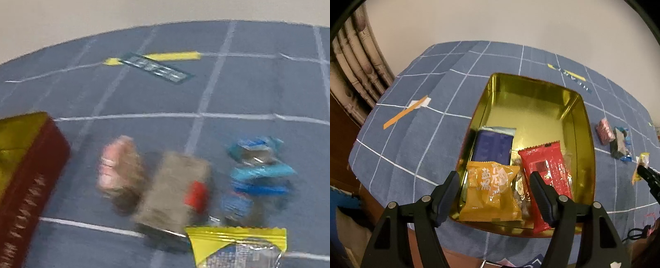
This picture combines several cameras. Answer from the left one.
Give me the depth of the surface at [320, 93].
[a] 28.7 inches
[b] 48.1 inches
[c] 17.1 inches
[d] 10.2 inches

d

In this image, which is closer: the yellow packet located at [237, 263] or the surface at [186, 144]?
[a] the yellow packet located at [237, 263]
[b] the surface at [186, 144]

a

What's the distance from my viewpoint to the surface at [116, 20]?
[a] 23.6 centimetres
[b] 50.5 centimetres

b

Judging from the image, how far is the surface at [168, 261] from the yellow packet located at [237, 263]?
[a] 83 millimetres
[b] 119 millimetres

a

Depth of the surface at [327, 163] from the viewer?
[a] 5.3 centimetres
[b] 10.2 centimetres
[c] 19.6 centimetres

c

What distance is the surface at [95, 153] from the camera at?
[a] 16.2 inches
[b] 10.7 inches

b

